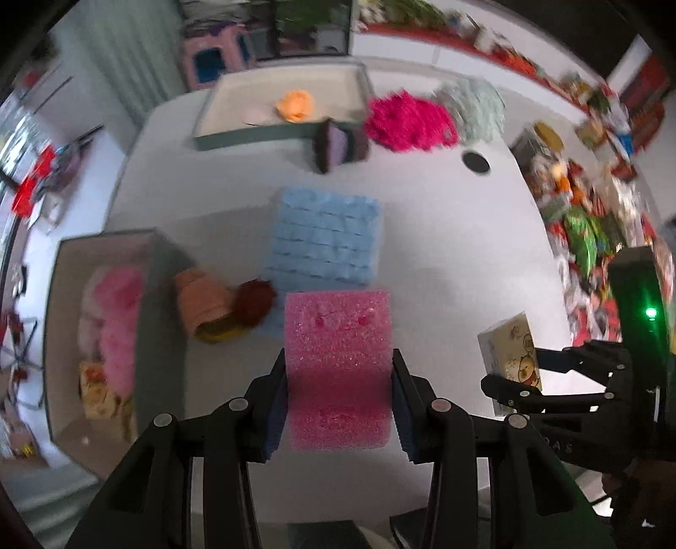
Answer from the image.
- In this picture, how far from the camera is the spot at pixel (x=266, y=370)? A rough figure will do. Write numbers in words.
- Two hundred sixty-four millimetres
- Please determine how far apart the white table located at (x=444, y=237) and the blue fuzzy cloth located at (x=325, y=237) are. A rough figure will do. Write numbers in words.
- One hundred fifty-two millimetres
- Please give distance of the orange flower located at (x=296, y=106) from the pink sponge located at (x=338, y=363). A rough figure will do. Write numbers in words.
- Three hundred eighty millimetres
- Can you tell how far the orange flower located at (x=296, y=106) is from the camera? A rough figure will do. Write numbers in words.
- Three hundred seventeen millimetres
- How far away from the viewer does the grey box located at (x=165, y=304) sit? A rough figure will do. Write numbers in words.
- Two hundred thirty-two millimetres
- how far the green tray located at (x=254, y=137) from the purple knitted hat located at (x=338, y=146)
A rough figure will do. Write numbers in words.
- One hundred forty millimetres
